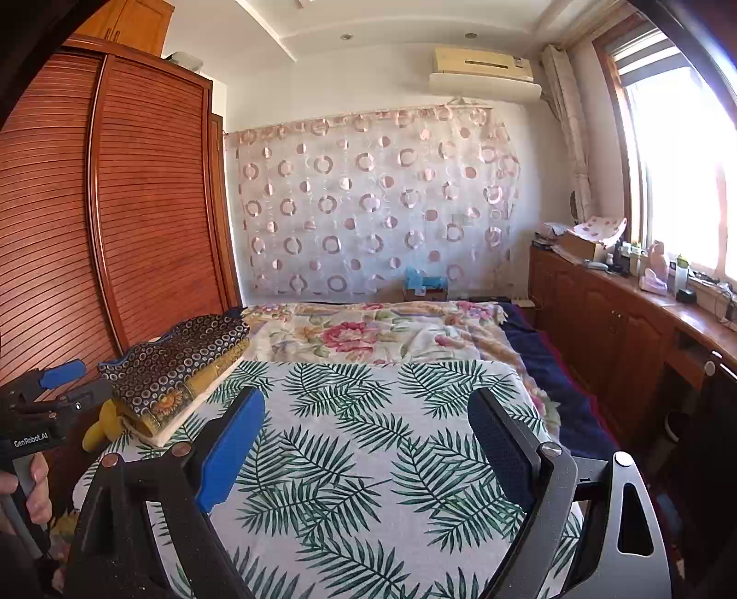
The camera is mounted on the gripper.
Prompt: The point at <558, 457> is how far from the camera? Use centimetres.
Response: 6.3

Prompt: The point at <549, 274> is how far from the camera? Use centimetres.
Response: 168.2

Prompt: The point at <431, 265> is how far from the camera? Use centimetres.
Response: 208.4

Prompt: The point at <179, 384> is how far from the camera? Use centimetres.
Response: 39.4

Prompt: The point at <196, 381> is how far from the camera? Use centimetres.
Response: 42.7

